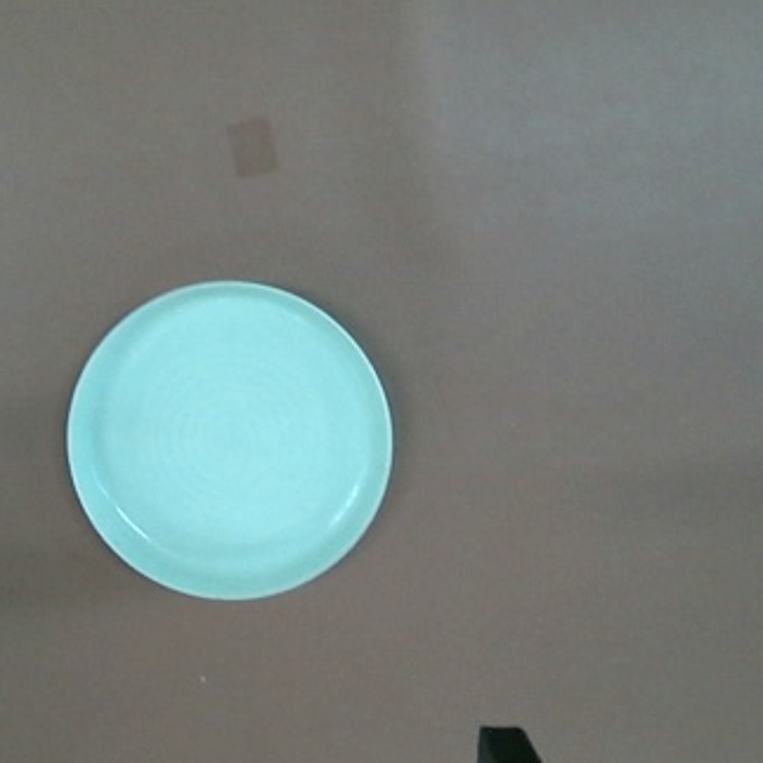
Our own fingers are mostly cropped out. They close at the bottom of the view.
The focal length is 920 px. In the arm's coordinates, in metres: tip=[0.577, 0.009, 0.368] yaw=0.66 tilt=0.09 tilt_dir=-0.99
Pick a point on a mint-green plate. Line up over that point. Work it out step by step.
Mint-green plate: pixel (227, 416)
Where the gripper would land: (256, 398)
Error right in the picture ≈ -0.017 m
Error up in the picture ≈ -0.011 m
Picture right, in the arm's axes = (cos(yaw), sin(yaw)) = (cos(0.66), sin(0.66)) = (0.790, 0.613)
Picture up, in the arm's axes = (-sin(yaw), cos(yaw)) = (-0.613, 0.790)
Move = error right · picture right + error up · picture up = -0.017 · (0.790, 0.613) + (-0.011) · (-0.613, 0.790) = (-0.007, -0.019) m
Goal = tip + move = (0.577, 0.009) + (-0.007, -0.019) = (0.570, -0.010) m
Distance to move = √((-0.007)² + (-0.019)²) = 0.02025 m
Lined up before moving (within 0.02 m)? 0.02025 ≥ 0.02, so no
